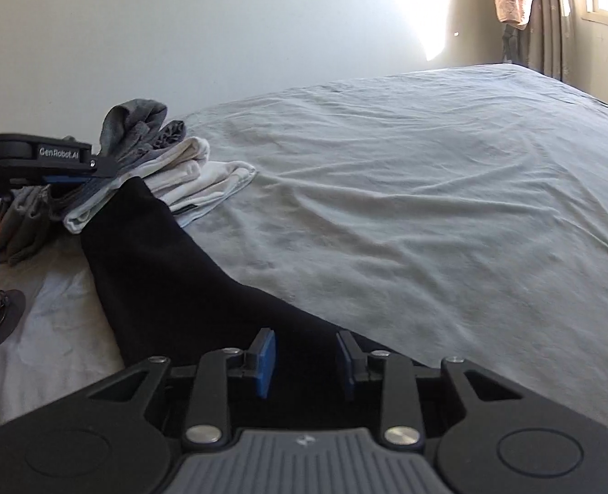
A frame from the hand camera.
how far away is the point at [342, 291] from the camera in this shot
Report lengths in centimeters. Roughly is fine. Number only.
21
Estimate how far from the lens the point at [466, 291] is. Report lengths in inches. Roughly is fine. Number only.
8
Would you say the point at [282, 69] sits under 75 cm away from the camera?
no
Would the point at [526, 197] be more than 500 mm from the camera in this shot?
no
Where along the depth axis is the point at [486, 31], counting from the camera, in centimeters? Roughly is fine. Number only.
168
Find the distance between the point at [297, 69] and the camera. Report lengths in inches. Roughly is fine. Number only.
53
